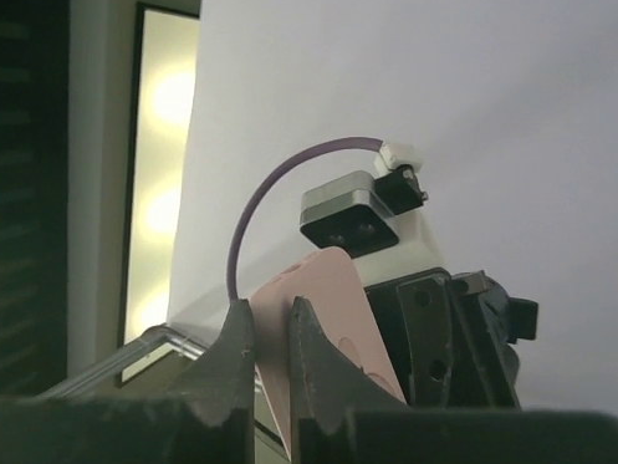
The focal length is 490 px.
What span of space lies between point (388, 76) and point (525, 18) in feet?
0.592

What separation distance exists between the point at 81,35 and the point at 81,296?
1351 millimetres

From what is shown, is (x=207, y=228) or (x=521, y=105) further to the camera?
(x=207, y=228)

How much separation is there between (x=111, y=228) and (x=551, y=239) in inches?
85.45

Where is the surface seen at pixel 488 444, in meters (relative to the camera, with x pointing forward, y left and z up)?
(0.032, -0.012, -0.014)

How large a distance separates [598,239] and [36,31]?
2.558 m

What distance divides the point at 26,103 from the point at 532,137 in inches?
98.50

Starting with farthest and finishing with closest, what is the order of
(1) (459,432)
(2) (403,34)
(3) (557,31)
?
(2) (403,34)
(3) (557,31)
(1) (459,432)

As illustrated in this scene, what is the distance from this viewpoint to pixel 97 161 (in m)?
2.332

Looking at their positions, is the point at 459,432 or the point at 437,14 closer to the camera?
the point at 459,432

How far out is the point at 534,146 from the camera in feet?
2.168

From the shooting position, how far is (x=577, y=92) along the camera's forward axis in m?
0.627

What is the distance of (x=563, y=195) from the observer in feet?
2.178

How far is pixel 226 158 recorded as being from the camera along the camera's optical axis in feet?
2.775

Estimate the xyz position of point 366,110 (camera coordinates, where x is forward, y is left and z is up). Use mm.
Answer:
(727, -83, 179)

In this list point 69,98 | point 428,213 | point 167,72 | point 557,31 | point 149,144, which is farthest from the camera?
point 69,98

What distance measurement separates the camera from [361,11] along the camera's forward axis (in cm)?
68.9

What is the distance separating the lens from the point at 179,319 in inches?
38.73

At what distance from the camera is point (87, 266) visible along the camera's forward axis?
2.535 meters

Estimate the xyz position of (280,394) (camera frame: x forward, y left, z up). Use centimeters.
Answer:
(13.0, 0.8, -4.4)

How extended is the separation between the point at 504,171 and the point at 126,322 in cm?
223.0

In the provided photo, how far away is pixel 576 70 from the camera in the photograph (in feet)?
2.040

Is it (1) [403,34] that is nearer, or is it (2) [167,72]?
(1) [403,34]
